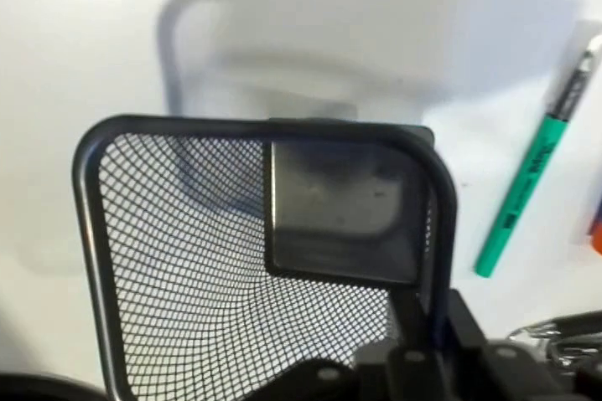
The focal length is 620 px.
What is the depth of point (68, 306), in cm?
31.3
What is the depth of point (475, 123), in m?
0.288
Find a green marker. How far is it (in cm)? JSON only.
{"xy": [553, 126], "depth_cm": 28.7}
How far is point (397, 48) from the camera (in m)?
0.261
